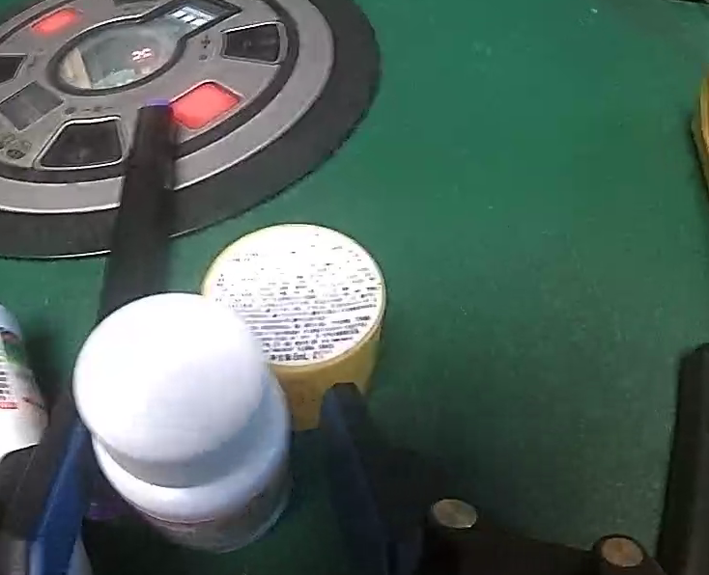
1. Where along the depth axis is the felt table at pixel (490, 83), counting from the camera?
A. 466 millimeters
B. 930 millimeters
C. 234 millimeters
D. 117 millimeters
C
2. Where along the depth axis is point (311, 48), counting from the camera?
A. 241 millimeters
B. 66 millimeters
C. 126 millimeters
A
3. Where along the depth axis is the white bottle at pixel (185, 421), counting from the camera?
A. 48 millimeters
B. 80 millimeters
B
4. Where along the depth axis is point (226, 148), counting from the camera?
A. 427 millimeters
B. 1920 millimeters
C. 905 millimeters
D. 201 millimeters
D
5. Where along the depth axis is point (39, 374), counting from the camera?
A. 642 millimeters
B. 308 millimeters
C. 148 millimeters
C
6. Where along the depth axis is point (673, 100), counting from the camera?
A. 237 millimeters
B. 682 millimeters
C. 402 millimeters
A
